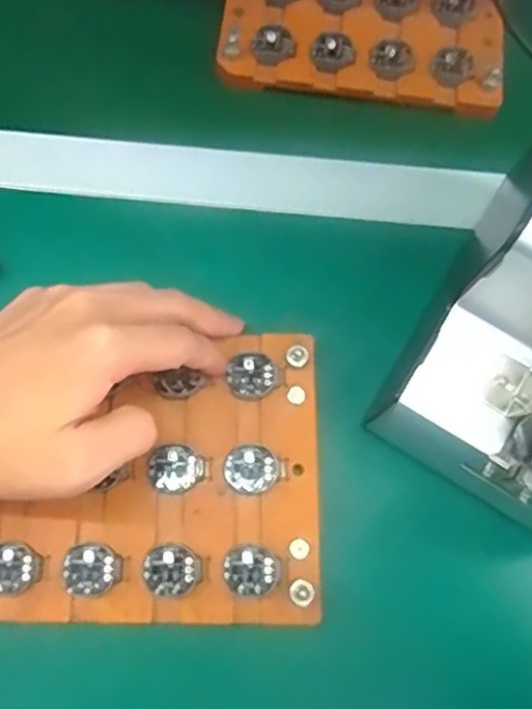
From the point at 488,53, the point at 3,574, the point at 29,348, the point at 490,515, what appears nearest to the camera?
the point at 29,348

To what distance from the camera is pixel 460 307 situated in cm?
29.4

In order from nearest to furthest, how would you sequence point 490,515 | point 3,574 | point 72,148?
point 3,574
point 490,515
point 72,148

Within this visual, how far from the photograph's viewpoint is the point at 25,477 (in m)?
0.250

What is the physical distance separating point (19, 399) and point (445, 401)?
17.9cm

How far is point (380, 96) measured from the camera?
1.414ft

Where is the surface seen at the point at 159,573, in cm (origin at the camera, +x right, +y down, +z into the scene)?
(-5.3, 10.8, 31.7)

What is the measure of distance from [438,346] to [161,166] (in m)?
0.211

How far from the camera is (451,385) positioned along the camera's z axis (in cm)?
28.8

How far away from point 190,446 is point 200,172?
0.175 metres

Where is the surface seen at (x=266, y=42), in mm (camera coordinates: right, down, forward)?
(0, -206, 423)

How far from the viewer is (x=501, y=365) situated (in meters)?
0.288

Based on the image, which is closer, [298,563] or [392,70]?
[298,563]

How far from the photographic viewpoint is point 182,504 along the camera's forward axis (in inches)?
12.95

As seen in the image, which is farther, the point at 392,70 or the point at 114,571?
the point at 392,70

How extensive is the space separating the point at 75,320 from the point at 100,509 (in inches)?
4.32

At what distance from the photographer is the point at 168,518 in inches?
12.86

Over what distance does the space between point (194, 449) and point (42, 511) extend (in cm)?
8.3

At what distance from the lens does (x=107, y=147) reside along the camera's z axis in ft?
1.311

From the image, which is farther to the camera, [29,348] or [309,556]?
[309,556]

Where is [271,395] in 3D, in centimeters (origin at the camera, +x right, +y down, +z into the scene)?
(0.3, 2.2, 34.7)

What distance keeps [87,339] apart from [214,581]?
0.140 metres

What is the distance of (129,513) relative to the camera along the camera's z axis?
1.068ft
